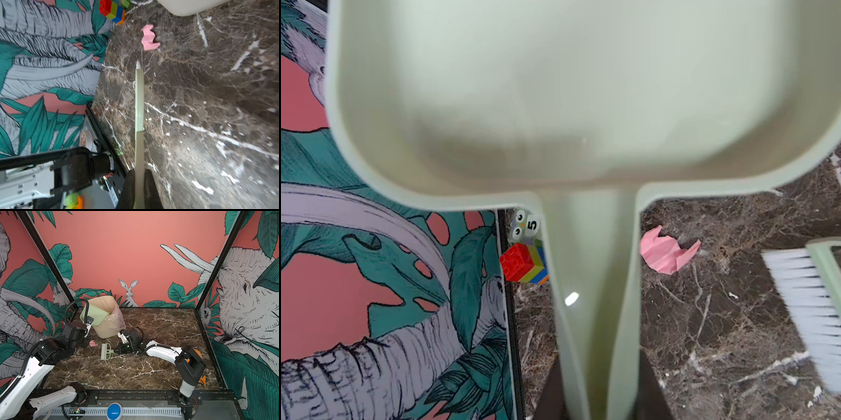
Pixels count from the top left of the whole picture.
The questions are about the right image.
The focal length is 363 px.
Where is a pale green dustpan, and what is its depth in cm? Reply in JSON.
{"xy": [586, 18], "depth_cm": 10.4}
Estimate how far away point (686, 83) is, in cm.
10.1
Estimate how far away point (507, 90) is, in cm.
10.5
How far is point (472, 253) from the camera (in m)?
0.561
